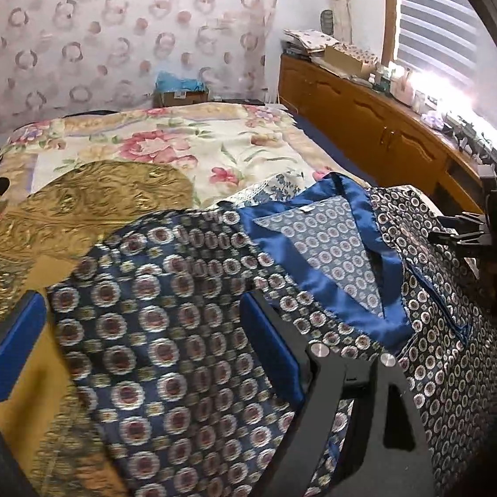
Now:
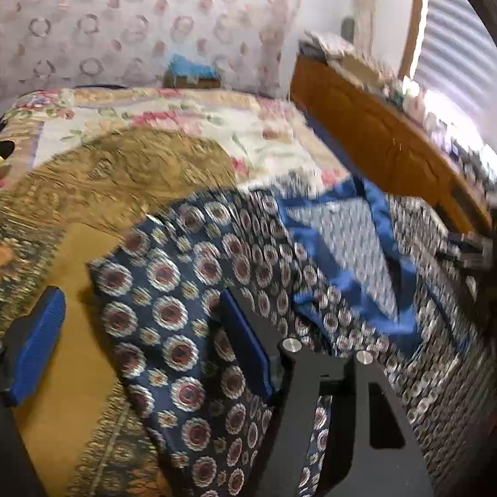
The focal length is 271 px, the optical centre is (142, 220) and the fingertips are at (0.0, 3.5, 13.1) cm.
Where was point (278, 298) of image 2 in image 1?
[232, 308]
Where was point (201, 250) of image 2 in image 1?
[142, 270]
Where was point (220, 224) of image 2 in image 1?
[162, 245]
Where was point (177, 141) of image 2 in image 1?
[133, 170]
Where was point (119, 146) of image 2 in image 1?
[80, 182]
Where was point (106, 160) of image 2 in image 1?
[70, 196]
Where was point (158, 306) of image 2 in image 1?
[102, 320]
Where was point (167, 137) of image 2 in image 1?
[123, 168]
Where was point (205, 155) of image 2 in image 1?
[157, 180]
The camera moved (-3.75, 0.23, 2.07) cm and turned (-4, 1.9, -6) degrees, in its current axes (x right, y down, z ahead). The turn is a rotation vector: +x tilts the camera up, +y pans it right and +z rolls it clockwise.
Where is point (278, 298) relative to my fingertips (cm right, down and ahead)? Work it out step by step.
In image 1: (232, 308)
Lens distortion: too large to triangulate
Depth ≈ 15.5 cm
Right of the camera ≈ 8.9 cm
Down from the camera ≈ 5.1 cm
From the fingertips = (right, down, depth) − fingertips = (8.9, 5.1, 15.5) − (0.0, 3.5, 13.1) = (8.9, 1.6, 2.4) cm
Between the fingers? no
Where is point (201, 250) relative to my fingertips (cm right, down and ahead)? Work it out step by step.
In image 1: (142, 270)
Lens distortion: small
Corrected for the turn = (142, 270) rotated by (4, -1.9, 6) degrees = (129, 250)
Shift in x = 129 − 201 = -72 px
Pixels from centre = 129 − 142 = -13 px
Depth = (focal length × move right − pixels from centre × move ahead) ÷ shift = (271 × (-3.75) − (-13) × 2.07) ÷ (-72) = (-1016.25 − (-26.91)) ÷ (-72) = -989.34 ÷ (-72) = 13.7 cm
Right of the camera = (x − centre x) × depth ÷ focal length = (201 − 142) × 13.7 ÷ 271 = 3.0 cm
Down from the camera = (y − centre y) × depth ÷ focal length = (250 − 220) × 13.7 ÷ 271 = 1.5 cm
From the fingertips = (right, down, depth) − fingertips = (3.0, 1.5, 13.7) − (0.0, 3.5, 13.1) = (3.0, -2.0, 0.6) cm
Between the fingers? maybe
